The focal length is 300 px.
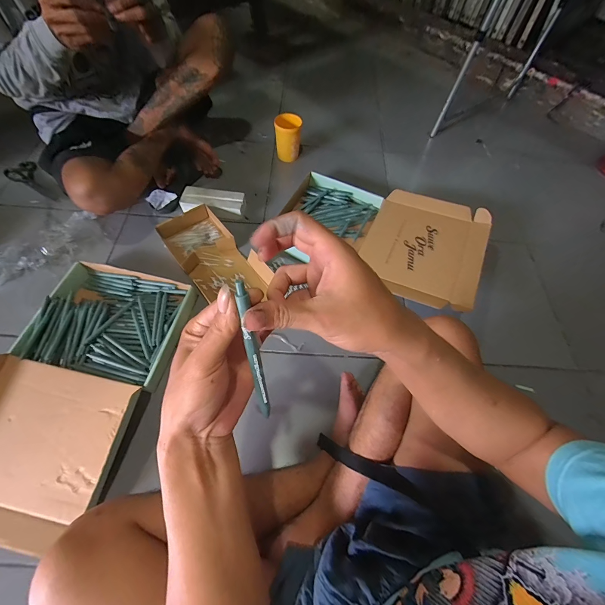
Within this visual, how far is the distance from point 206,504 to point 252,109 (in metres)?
1.292

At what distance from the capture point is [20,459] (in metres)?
0.572

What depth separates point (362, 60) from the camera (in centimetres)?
138.3

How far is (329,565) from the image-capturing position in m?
0.398

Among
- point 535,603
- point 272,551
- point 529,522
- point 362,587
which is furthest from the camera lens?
point 272,551

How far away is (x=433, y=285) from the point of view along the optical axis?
2.424ft

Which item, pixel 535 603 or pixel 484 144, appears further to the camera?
pixel 484 144

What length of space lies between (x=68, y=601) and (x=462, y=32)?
2.155m

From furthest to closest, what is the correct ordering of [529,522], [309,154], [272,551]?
[309,154] > [272,551] > [529,522]

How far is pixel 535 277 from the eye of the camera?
0.892 metres

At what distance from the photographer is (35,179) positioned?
37.18 inches

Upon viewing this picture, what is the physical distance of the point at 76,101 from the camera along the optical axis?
32.55 inches

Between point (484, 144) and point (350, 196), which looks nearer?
point (350, 196)

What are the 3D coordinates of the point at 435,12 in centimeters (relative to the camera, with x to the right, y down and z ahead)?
(64.0, -139.7, 145.7)

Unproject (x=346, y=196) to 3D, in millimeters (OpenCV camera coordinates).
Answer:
(138, -335, 959)

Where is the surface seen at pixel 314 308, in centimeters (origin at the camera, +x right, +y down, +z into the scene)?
(0.9, 0.5, 22.4)

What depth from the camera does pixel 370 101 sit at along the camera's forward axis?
4.559 feet

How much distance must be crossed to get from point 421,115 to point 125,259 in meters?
1.240

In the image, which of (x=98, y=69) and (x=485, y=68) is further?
(x=485, y=68)

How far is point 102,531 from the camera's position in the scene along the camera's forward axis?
1.251ft

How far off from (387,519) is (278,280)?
0.389 metres

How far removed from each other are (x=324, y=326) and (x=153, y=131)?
3.101ft

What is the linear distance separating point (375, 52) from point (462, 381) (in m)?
1.543
